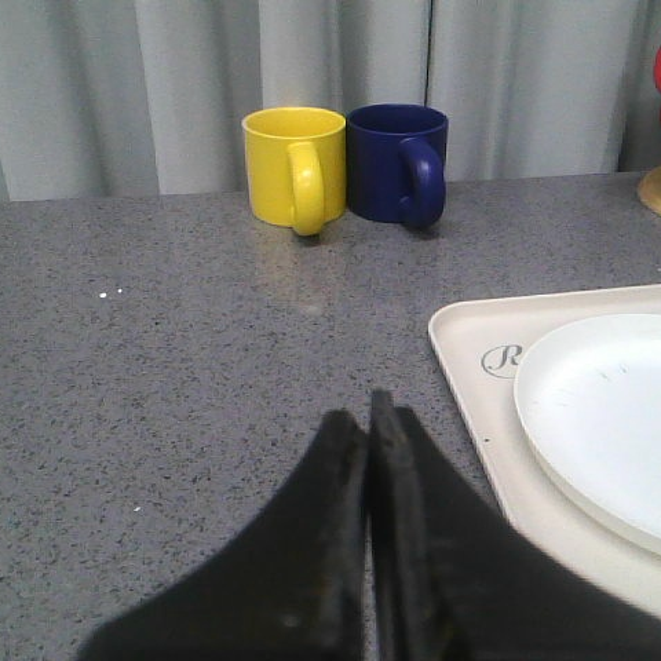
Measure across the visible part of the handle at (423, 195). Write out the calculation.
Real size ≈ 7.2 cm
Edges: (423, 138), (423, 227)
Size in pixels = 227 - 138 = 89 px
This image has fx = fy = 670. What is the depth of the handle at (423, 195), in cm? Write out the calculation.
Depth = focal length × real size / size in pixels = 670 × 7.2 / 89 = 54.2 cm
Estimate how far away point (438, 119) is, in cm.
59.2
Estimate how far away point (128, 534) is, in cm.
30.9
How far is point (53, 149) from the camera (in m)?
0.618
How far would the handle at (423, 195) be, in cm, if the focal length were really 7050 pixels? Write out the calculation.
Depth = focal length × real size / size in pixels = 7050 × 7.2 / 89 = 570.3 cm
